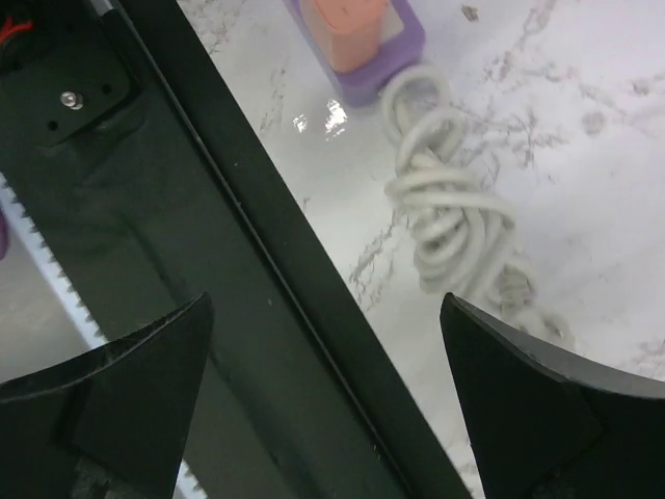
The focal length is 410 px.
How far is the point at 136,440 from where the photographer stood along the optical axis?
0.302ft

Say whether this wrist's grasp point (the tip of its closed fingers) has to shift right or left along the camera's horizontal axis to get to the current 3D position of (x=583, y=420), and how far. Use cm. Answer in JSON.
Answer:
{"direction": "right", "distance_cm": 4.3}

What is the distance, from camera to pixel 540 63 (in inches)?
8.88

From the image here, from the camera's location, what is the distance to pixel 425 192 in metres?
0.21

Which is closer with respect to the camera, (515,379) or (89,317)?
(515,379)

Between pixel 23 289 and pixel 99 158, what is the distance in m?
0.10

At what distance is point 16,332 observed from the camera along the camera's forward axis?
26.4cm

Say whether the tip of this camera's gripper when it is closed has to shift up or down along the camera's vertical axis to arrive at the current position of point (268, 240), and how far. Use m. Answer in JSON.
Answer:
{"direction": "up", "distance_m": 0.027}

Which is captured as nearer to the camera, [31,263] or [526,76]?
[526,76]

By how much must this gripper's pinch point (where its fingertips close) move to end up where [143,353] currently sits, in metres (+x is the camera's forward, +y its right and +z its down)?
(-0.053, -0.043, 0.004)

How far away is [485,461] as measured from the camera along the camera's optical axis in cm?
10.8

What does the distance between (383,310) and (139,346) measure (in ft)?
0.56

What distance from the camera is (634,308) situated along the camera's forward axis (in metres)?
0.24

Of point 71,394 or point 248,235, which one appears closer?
point 71,394

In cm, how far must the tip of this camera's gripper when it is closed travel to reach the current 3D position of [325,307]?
10.5

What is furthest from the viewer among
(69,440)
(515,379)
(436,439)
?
(436,439)

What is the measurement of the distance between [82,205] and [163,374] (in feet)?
0.62

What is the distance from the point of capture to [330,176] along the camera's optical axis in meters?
0.24

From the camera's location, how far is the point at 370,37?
177 mm

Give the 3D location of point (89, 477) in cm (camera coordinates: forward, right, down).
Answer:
(7.5, -4.5, 4.2)

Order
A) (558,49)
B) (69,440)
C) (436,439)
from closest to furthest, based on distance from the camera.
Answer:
(69,440) → (558,49) → (436,439)

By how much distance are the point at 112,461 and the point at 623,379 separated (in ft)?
0.33

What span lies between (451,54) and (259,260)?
16.3 centimetres

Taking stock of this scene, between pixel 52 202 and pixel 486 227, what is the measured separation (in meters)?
0.26

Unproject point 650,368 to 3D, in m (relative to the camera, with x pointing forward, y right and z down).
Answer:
(0.238, 0.190, 0.070)

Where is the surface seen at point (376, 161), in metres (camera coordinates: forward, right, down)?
(0.238, 0.027, -0.052)

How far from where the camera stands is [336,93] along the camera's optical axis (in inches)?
9.29
